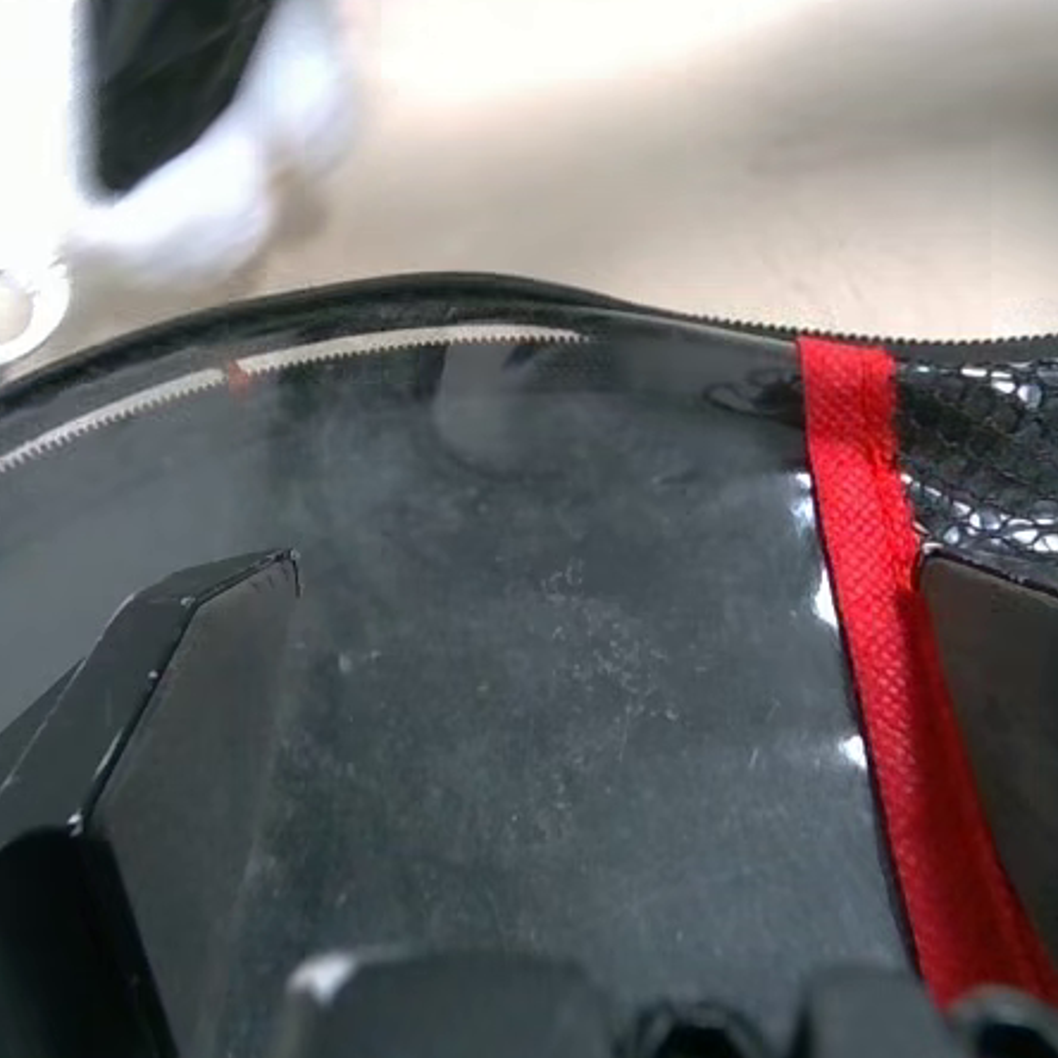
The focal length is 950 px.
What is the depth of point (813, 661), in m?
0.106
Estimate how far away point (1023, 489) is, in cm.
11.0
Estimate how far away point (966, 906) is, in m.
0.089
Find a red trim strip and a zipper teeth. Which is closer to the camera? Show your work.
Red trim strip: pixel (880, 573), depth ≈ 10.9 cm
Zipper teeth: pixel (251, 365), depth ≈ 13.5 cm
Depths: 10.9 < 13.5
Answer: red trim strip
